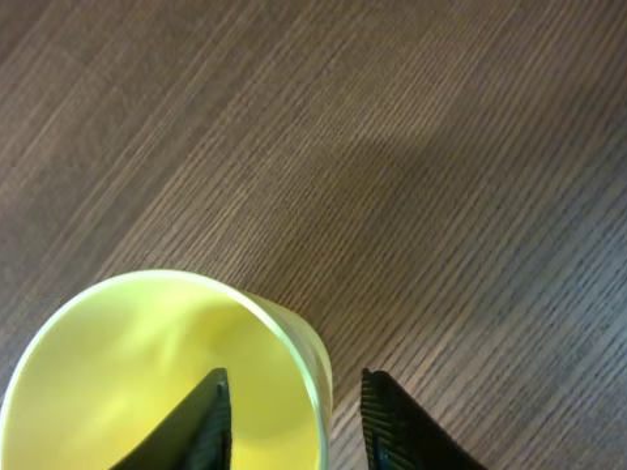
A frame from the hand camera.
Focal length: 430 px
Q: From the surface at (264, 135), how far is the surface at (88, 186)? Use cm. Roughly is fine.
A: That's roughly 9 cm.
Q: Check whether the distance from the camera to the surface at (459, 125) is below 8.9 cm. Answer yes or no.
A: No.
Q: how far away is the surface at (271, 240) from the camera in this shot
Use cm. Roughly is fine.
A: The camera is 18 cm from the surface at (271, 240).
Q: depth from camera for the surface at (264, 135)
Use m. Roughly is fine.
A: Estimated at 0.19 m.
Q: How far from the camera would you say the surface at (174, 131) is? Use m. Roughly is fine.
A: Depth: 0.19 m.
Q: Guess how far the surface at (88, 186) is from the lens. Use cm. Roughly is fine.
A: Approximately 20 cm.
